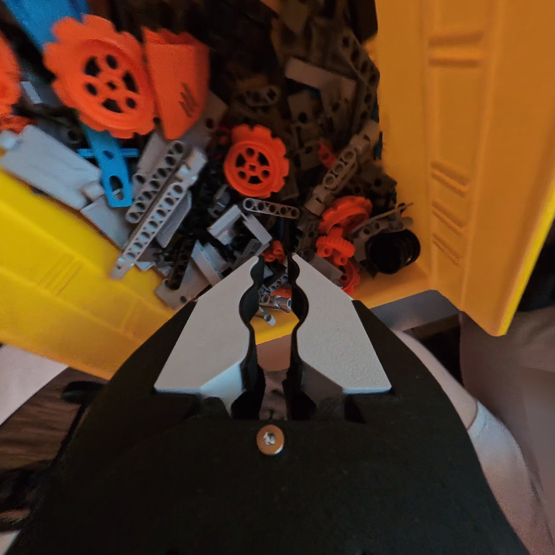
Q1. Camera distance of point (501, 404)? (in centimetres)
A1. Maybe 26.9 cm.

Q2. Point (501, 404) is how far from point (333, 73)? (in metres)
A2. approx 0.372 m

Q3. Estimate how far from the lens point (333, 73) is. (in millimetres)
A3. About 118 mm from the camera.

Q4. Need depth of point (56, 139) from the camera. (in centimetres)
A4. About 12.0 cm.

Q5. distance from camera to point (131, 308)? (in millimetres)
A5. That's 158 mm.

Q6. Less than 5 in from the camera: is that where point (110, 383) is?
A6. Yes.

